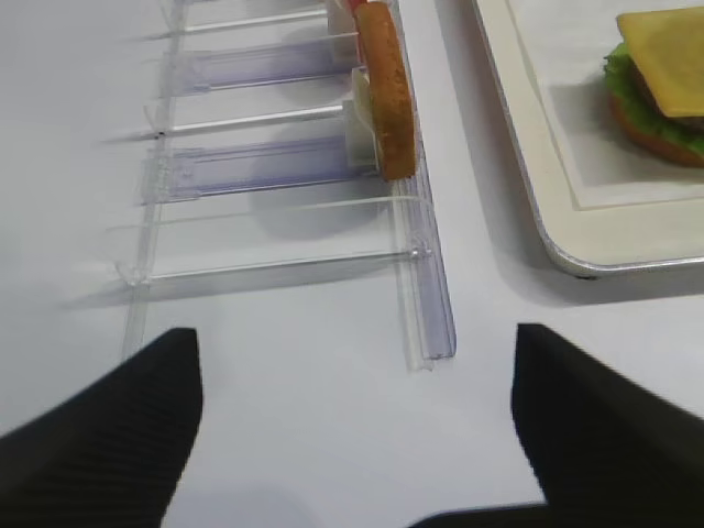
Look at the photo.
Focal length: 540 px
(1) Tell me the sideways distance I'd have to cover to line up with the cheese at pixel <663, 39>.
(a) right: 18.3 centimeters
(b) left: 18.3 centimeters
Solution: a
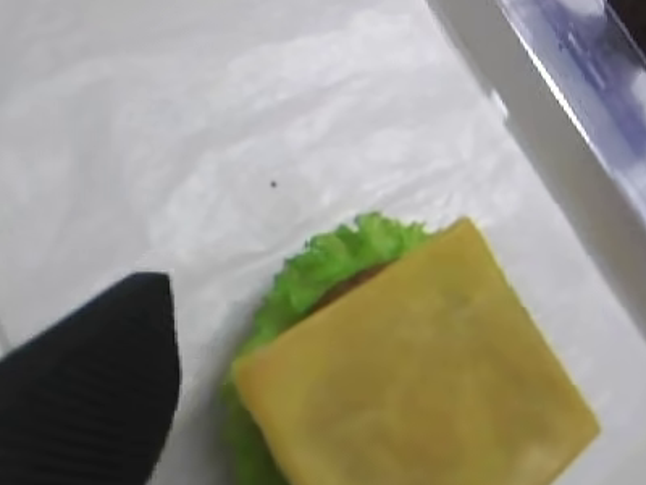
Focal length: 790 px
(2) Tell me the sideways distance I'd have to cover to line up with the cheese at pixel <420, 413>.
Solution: Left: 0.4 centimeters.
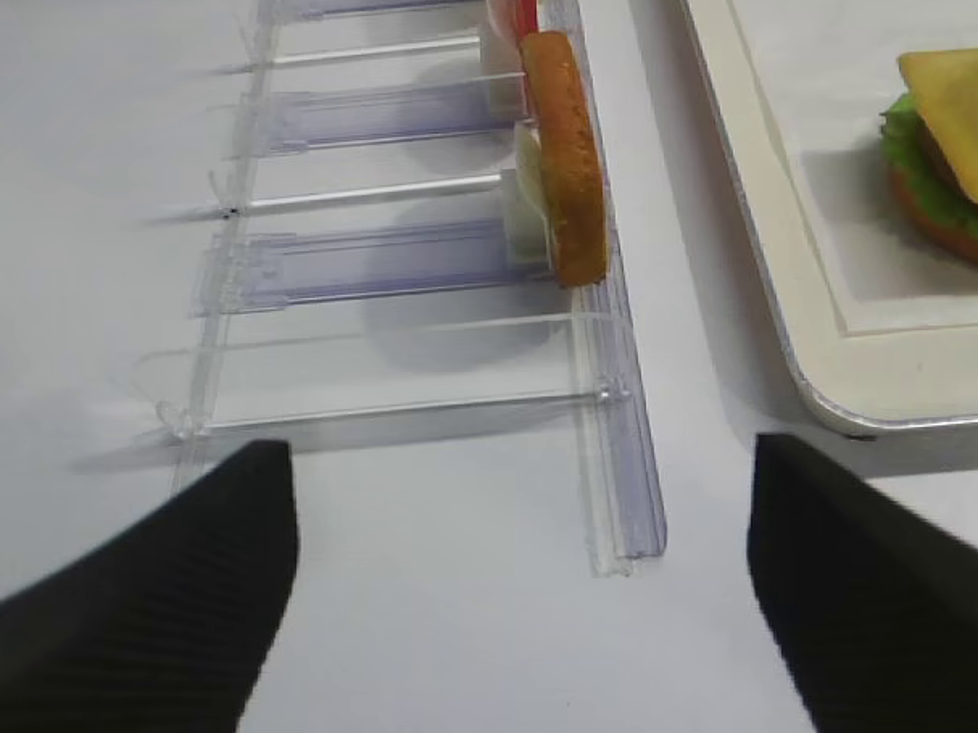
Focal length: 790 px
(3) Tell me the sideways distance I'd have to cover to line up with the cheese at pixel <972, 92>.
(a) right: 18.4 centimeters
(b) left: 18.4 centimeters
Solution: a
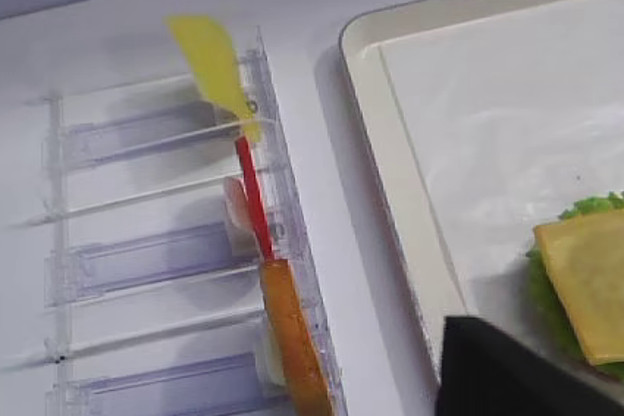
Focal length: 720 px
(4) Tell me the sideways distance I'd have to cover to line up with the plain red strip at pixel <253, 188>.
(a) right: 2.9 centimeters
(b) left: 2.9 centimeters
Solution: a
